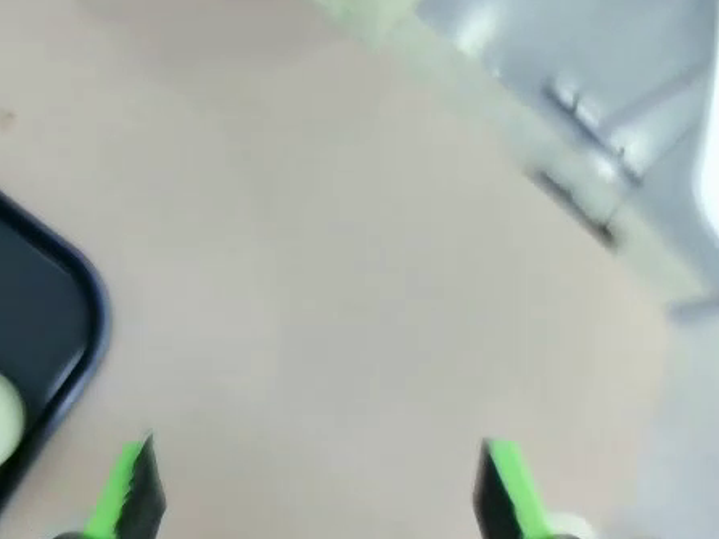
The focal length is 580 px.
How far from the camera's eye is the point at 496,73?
1714 millimetres

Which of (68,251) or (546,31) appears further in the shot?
(546,31)

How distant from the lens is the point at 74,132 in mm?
360

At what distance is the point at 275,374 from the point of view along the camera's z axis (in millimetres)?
375

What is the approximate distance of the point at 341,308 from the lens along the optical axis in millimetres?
404

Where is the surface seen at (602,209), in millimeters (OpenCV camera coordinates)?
(780, -192, 1759)

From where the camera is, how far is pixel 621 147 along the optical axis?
6.062 ft

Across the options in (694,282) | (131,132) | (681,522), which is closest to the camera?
(131,132)

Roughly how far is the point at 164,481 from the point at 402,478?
16.3cm

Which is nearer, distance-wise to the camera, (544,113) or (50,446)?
(50,446)

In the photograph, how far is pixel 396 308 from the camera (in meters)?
0.420

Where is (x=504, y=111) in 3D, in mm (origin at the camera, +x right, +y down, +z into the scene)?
(442, -475, 1690)

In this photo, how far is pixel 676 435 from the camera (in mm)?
1701

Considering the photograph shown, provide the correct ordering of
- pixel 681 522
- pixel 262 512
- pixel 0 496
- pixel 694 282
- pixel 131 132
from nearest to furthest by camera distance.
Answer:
pixel 0 496
pixel 262 512
pixel 131 132
pixel 681 522
pixel 694 282

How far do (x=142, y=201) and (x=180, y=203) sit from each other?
0.026 m

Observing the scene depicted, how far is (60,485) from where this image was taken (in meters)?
0.305

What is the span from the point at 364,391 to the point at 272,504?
9.9 cm

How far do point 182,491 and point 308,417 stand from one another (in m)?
0.096

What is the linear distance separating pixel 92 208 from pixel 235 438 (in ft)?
0.581

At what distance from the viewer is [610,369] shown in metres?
0.488

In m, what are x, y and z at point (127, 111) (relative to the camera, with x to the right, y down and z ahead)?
(-0.161, -0.112, 0.378)

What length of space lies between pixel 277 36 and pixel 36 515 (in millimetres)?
390

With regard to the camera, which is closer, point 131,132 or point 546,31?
point 131,132
